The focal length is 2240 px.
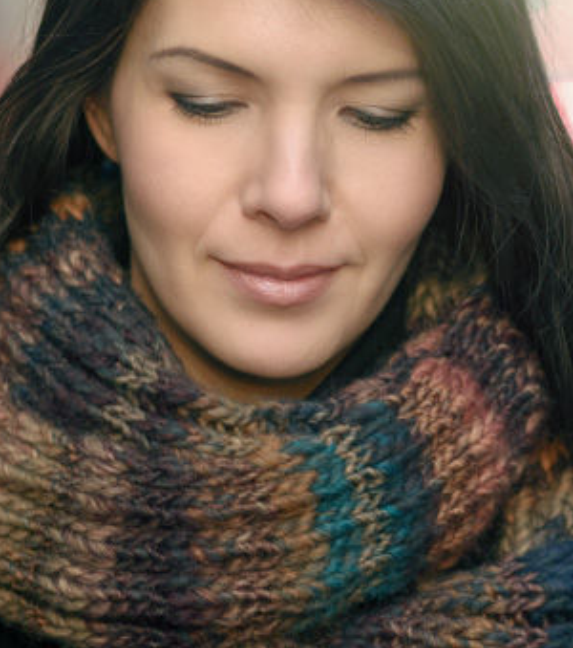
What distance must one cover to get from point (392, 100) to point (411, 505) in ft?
1.25

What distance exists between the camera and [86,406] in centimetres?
210

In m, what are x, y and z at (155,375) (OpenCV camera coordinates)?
(-0.12, 0.05, 2.11)

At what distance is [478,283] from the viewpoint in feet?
7.49

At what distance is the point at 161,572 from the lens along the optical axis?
205cm

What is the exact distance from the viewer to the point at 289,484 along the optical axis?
2.09 meters

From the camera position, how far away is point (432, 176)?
216 cm

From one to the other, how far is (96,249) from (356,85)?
0.31 meters

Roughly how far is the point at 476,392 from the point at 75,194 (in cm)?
45

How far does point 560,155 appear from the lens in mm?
2263

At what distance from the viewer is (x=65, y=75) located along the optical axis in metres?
2.23

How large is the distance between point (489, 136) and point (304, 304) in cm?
25

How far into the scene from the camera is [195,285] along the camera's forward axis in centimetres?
211

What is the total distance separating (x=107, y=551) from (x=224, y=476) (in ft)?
0.43

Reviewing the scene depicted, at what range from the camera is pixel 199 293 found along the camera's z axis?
2.11 metres

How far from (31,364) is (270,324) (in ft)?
0.75

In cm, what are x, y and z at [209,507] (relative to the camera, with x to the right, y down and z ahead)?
(-7, 17, 208)

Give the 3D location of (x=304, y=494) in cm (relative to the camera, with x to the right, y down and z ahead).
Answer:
(2, 16, 210)
